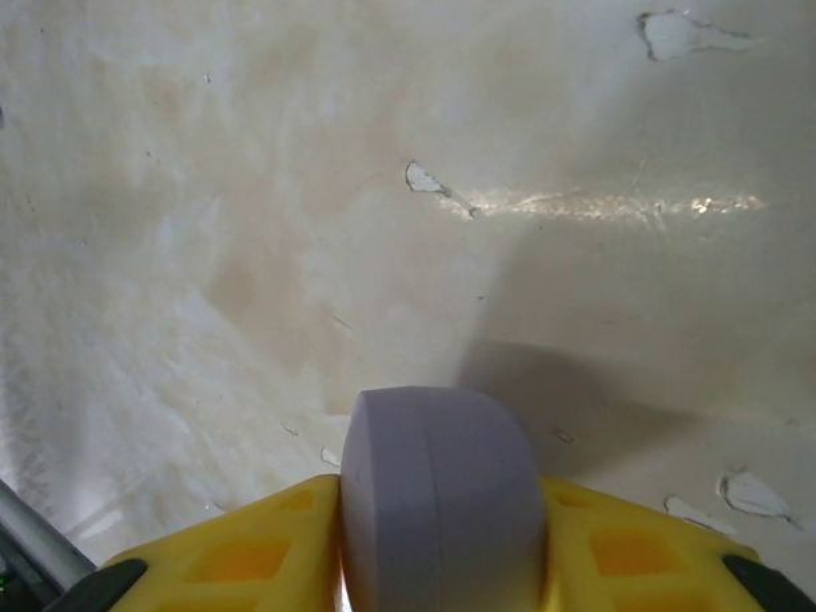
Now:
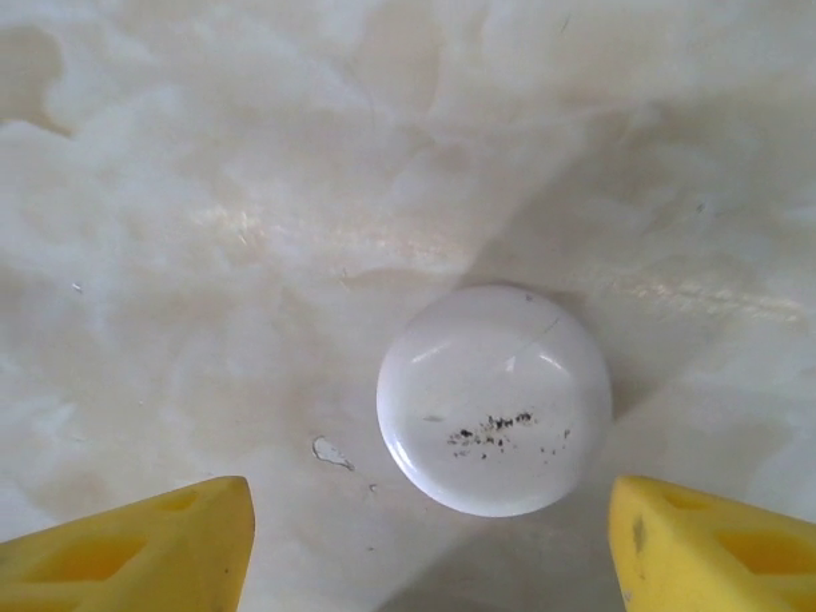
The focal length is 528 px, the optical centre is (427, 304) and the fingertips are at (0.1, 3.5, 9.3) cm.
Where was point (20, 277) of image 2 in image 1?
[175, 86]
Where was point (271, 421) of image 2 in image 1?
[363, 159]
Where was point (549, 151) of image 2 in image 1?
out of view
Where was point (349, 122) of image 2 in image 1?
out of view
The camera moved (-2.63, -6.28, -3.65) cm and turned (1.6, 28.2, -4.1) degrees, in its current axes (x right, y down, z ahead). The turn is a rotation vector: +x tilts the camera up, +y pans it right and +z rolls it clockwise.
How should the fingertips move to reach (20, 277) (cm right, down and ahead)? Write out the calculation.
Same point in image 1: (175, 86)
Lens distortion: small
With the camera's turn undone = (175, 86) rotated by (-1.6, -28.2, 4.1) degrees = (-252, -39)
Disparity in y = -39 − 277 = -316 px
Pixels from centre = -39 − 304 = -343 px
Depth = (focal length × move down − pixels from centre × move ahead) ÷ disparity = (528 × (-6.28) − (-343) × (-3.65)) ÷ (-316) = (-3315.84 − 1251.95) ÷ (-316) = -4567.79 ÷ (-316) = 14.5 cm
Right of the camera ≈ -11.4 cm
Down from the camera ≈ -0.8 cm
Offset = (right, down, depth) − fingertips = (-11.4, -0.8, 14.5) − (0.1, 3.5, 9.3) = (-11.5, -4.3, 5.2) cm
Would the fingertips close on that exact spot? no
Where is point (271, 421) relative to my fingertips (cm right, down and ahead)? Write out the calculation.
Same point in image 1: (363, 159)
Lens distortion: small
With the camera's turn undone = (363, 159) rotated by (-1.6, -28.2, 4.1) degrees = (72, 131)
Disparity in y = 131 − 421 = -290 px
Pixels from centre = 131 − 304 = -173 px
Depth = (focal length × move down − pixels from centre × move ahead) ÷ disparity = (528 × (-6.28) − (-173) × (-3.65)) ÷ (-290) = (-3315.84 − 631.45) ÷ (-290) = -3947.29 ÷ (-290) = 13.6 cm
Right of the camera = (x − centre x) × depth ÷ focal length = (271 − 427) × 13.6 ÷ 528 = -4.0 cm
Down from the camera = (y − centre y) × depth ÷ focal length = (421 − 304) × 13.6 ÷ 528 = 3.0 cm
Offset = (right, down, depth) − fingertips = (-4.0, 3.0, 13.6) − (0.1, 3.5, 9.3) = (-4.1, -0.5, 4.3) cm
Would the fingertips close on that exact spot? no
